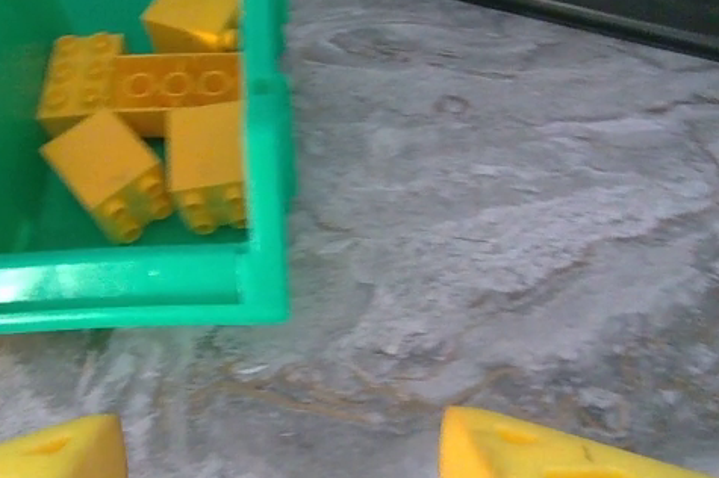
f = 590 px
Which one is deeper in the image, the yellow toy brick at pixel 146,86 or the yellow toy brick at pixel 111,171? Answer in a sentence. In this photo, of the yellow toy brick at pixel 111,171 and the yellow toy brick at pixel 146,86, the more distant one is the yellow toy brick at pixel 146,86.
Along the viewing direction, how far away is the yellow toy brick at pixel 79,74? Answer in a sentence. The z-distance from the camera to the yellow toy brick at pixel 79,74 is 0.268 metres.
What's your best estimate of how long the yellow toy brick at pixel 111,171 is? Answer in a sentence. The overall length of the yellow toy brick at pixel 111,171 works out to 0.049 metres.
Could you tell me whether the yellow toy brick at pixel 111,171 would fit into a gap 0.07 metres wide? Yes.
